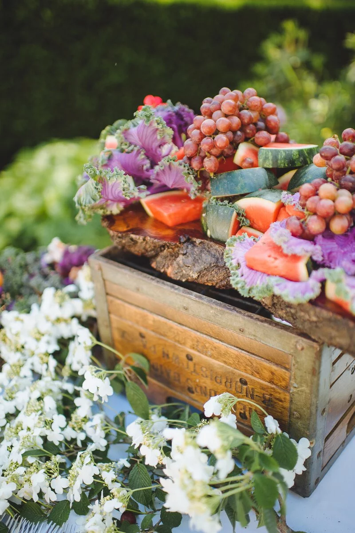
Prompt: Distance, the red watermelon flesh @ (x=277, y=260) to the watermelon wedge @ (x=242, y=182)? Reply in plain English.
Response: Measured in 3D, the distance from the red watermelon flesh @ (x=277, y=260) to the watermelon wedge @ (x=242, y=182) is 15.6 centimetres.

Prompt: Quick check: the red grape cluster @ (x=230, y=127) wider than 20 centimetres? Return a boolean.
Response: False

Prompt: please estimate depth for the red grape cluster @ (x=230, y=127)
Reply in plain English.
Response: The range from the camera to the red grape cluster @ (x=230, y=127) is 91.5 centimetres.

